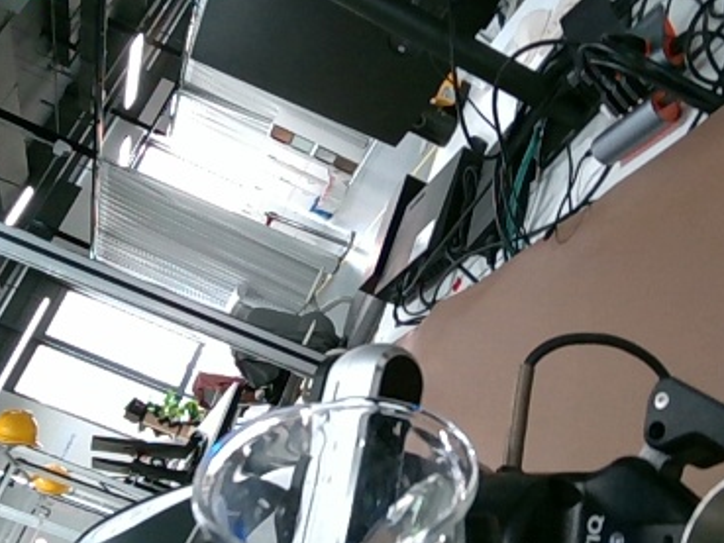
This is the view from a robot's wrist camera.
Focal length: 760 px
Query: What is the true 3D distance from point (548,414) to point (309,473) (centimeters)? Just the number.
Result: 49.8
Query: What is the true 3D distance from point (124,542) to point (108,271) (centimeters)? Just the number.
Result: 100.7
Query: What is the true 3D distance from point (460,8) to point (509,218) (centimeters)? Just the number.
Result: 25.7
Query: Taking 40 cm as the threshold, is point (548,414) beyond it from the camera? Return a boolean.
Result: True
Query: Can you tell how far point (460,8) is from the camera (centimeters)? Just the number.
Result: 89.6
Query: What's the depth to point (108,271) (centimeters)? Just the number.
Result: 127.5
